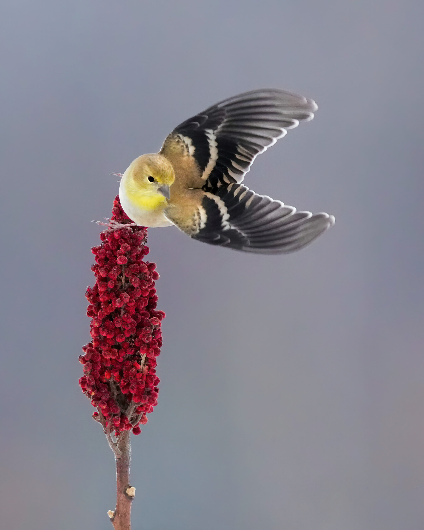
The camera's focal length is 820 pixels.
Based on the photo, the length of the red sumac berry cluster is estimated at 11 centimetres.
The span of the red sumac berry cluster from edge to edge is 3 centimetres.
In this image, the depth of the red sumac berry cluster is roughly 39 centimetres.
